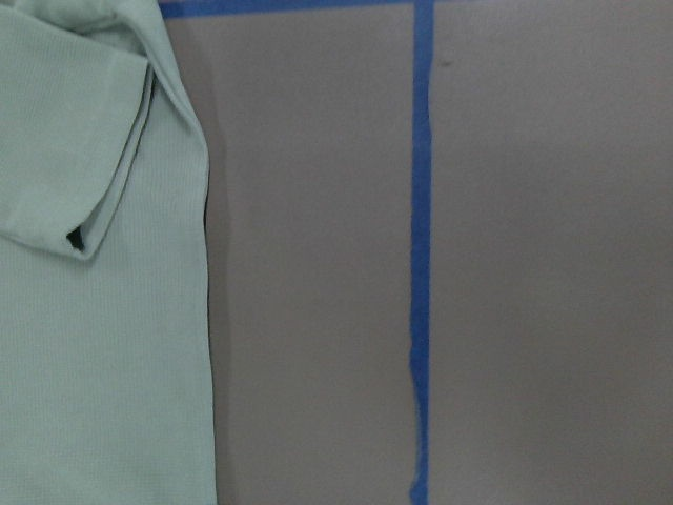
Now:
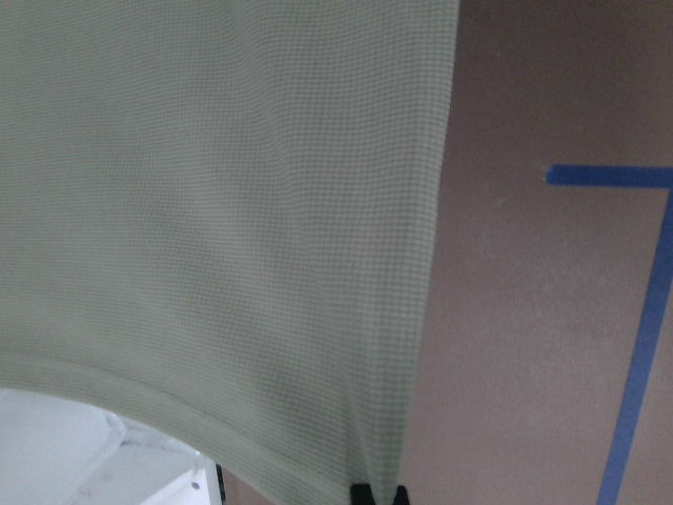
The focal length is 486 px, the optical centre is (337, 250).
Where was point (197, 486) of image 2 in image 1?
out of view
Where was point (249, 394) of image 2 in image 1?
out of view
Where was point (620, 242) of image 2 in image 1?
out of view
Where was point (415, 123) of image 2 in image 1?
out of view
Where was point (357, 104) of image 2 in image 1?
out of view
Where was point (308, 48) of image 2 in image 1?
out of view
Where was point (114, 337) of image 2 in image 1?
out of view
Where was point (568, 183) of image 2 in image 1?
out of view
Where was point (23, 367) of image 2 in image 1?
out of view
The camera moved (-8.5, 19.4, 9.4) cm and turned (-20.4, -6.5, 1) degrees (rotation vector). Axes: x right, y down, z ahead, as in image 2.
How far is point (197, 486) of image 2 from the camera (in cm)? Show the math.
Match in image 1: out of view, so can't triangulate
Estimated depth ≈ 35.4 cm
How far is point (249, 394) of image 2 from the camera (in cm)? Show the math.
Match in image 1: out of view, so can't triangulate
Estimated depth ≈ 18.8 cm
